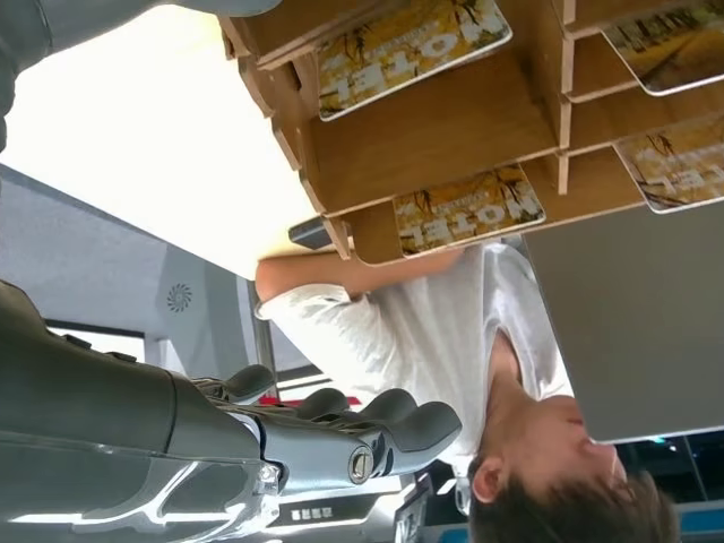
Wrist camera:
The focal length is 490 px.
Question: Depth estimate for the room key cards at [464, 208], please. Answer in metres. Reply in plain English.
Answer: The distance between the lens and the room key cards at [464, 208] is 0.183 meters.

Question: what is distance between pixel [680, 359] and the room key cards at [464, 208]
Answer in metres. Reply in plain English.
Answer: Going straight from pixel [680, 359] to the room key cards at [464, 208] covers 0.214 meters.

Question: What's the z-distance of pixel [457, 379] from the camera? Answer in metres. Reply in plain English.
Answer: Pixel [457, 379] is at a depth of 0.656 meters.

